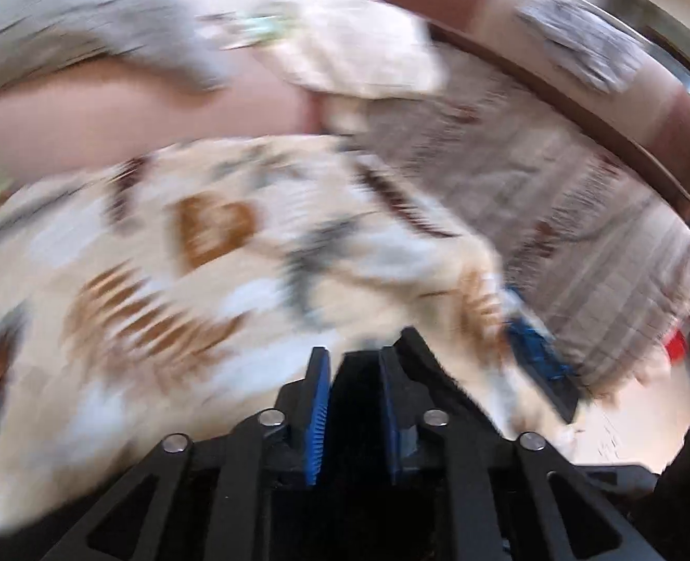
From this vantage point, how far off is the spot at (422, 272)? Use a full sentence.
Along the camera's viewing axis, the spot at (422, 272) is 33.9 centimetres out.
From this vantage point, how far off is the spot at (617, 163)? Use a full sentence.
Along the camera's viewing axis, the spot at (617, 163) is 36.3 centimetres out.
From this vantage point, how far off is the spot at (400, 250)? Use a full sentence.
Along the camera's viewing axis, the spot at (400, 250) is 35.8 centimetres out.
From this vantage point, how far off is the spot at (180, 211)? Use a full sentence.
Along the camera's viewing axis, the spot at (180, 211) is 33.2 centimetres out.
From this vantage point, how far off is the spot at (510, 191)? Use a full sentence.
Along the camera's viewing axis, the spot at (510, 191) is 45.2 centimetres out.
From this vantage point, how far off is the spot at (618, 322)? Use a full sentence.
Along the camera's viewing axis, the spot at (618, 322) is 32.4 centimetres out.
